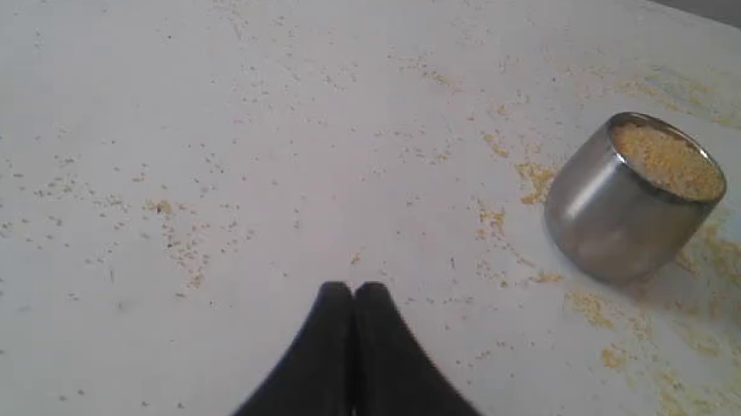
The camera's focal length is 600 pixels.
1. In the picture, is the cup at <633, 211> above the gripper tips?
yes
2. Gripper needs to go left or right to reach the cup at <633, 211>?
right
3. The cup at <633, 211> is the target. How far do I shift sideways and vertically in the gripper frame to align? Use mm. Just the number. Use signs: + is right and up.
(142, -57)
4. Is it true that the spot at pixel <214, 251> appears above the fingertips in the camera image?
yes
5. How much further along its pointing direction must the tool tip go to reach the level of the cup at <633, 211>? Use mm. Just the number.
177
